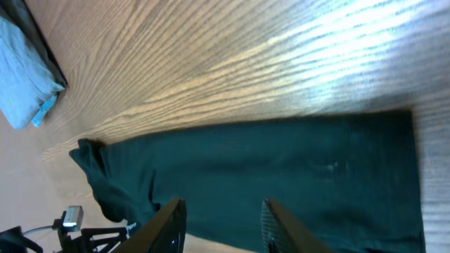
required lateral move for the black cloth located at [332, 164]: right
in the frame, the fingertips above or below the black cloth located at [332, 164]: below
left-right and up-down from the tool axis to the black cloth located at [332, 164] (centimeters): right 9.3, down 4.0
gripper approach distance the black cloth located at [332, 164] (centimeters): 9.2
